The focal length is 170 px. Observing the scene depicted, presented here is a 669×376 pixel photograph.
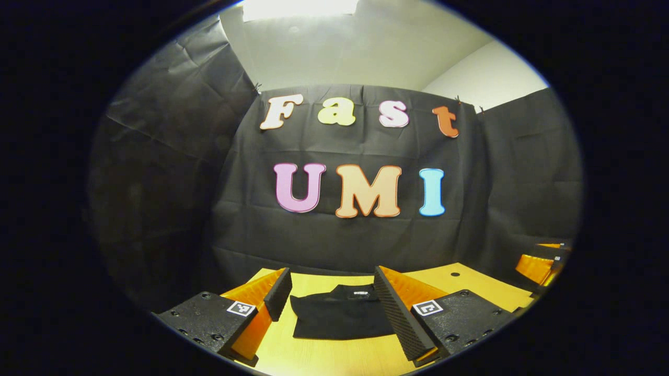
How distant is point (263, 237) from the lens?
83.5cm

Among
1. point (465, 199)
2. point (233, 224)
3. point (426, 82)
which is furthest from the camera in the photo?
point (426, 82)

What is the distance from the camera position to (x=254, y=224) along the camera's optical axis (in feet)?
2.77

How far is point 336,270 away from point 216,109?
117.7 centimetres

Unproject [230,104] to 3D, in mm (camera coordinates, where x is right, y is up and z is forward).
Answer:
(-611, 574, 705)

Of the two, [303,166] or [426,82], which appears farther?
[426,82]

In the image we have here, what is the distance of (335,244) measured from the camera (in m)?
0.81

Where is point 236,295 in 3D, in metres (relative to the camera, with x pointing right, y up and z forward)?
(-0.063, -0.078, 0.071)

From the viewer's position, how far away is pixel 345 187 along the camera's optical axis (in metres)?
0.83

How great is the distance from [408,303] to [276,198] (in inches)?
34.54

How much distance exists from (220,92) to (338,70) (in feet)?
5.40

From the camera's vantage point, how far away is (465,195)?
69.6 centimetres

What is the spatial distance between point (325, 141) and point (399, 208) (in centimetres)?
57.2

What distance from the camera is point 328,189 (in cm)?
84.6

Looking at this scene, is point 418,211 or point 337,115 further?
point 337,115

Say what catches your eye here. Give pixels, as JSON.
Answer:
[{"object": "table", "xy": [335, 361]}]

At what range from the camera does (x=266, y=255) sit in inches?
32.19

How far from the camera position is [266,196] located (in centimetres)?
87.1
